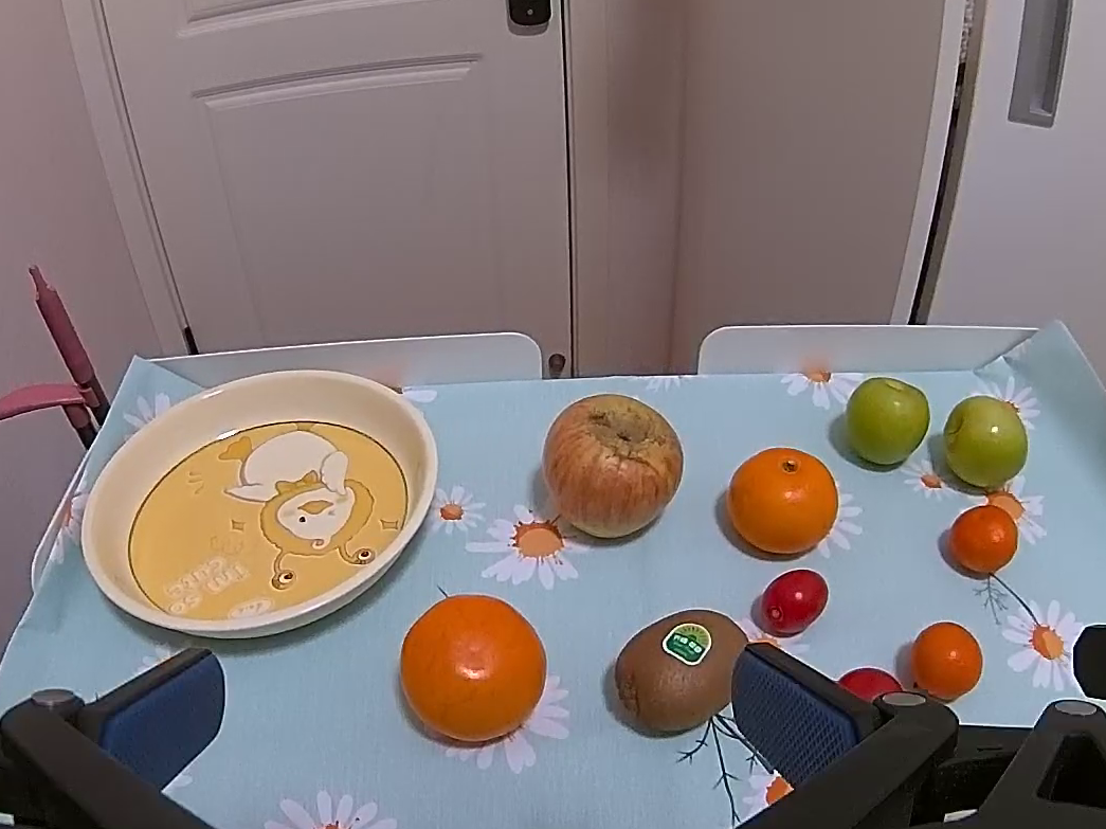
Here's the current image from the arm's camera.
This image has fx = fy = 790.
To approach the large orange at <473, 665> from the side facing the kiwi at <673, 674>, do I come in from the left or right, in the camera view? right
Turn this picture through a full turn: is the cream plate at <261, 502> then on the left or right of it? left
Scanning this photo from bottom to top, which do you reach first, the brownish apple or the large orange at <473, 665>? the large orange
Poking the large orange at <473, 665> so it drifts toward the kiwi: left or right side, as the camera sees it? left
